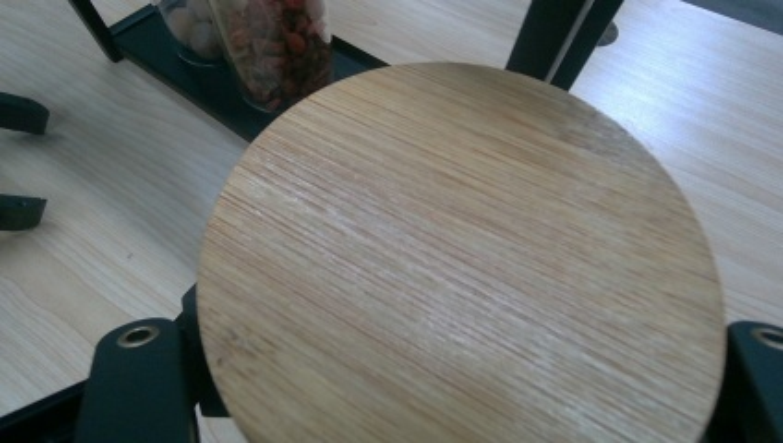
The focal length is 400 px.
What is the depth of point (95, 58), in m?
0.302
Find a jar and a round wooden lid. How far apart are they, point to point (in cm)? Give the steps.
Jar: at (276, 35), depth ~ 21.1 cm
Round wooden lid: at (460, 290), depth ~ 6.2 cm
Difference across the image ~ 13.0 cm
Depth difference = 21.1 - 6.2 = 14.9 cm
Distance = sqrt(difference across the image**2 + depth difference**2) = sqrt(13.0**2 + 14.9**2) = 19.8 cm
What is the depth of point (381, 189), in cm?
7.1
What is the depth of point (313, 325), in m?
0.061
